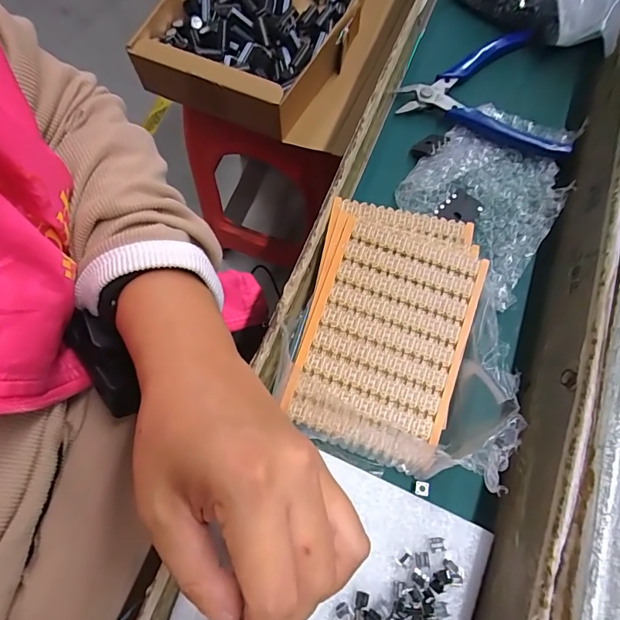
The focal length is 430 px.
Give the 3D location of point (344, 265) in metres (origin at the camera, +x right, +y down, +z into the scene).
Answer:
(0.020, -0.026, 0.253)

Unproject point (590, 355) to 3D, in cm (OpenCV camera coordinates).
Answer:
(12.8, 2.1, 19.9)

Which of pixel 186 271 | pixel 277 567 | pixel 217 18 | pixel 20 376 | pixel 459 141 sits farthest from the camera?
pixel 217 18

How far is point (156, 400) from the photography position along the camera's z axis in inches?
7.14

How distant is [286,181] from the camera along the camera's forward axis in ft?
3.53

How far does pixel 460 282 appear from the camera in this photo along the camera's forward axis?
0.822 feet

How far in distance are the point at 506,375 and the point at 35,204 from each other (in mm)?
235

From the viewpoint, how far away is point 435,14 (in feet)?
1.25

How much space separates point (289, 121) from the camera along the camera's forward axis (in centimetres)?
56.5

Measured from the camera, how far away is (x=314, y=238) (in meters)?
0.26

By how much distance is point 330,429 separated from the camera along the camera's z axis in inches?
9.13

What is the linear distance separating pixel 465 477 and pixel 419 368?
0.06 meters

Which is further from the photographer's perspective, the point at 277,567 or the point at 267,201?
the point at 267,201

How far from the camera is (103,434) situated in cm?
27.3

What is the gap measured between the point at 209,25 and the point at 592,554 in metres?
0.70

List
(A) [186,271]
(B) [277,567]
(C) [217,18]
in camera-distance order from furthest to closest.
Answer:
(C) [217,18] → (A) [186,271] → (B) [277,567]

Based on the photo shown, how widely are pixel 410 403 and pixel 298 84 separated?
485 mm

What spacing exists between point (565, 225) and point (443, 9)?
0.24m

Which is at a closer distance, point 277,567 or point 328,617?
point 277,567

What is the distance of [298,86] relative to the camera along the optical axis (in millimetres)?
570

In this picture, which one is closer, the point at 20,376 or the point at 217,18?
the point at 20,376

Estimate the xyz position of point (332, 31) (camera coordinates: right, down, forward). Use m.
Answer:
(0.029, -0.369, 0.574)

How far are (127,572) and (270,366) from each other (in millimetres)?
160
